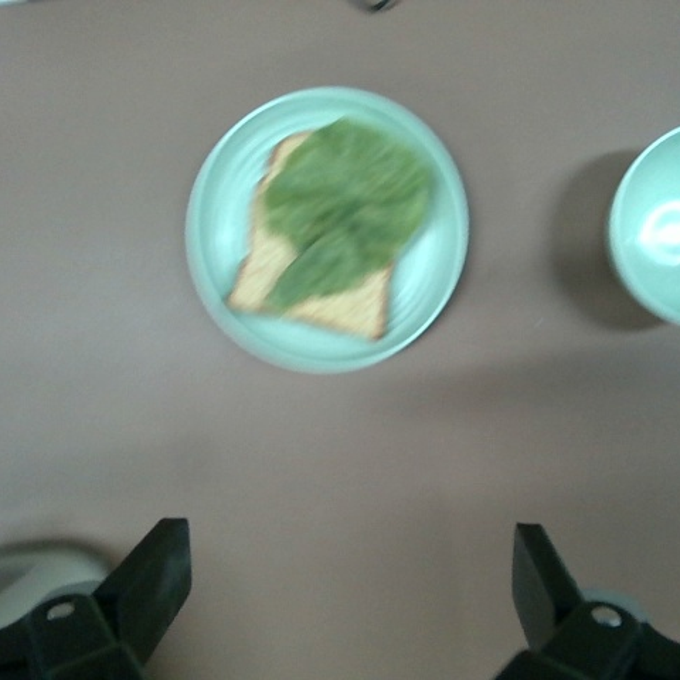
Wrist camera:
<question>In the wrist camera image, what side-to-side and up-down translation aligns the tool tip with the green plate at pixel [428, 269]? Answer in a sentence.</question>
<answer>Aligning the claw with the green plate at pixel [428, 269] in the tool frame takes 41 mm to the right and 97 mm up.</answer>
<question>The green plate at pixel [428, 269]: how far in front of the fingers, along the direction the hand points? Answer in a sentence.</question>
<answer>To be level with the green plate at pixel [428, 269], the gripper must still advance 255 mm.</answer>
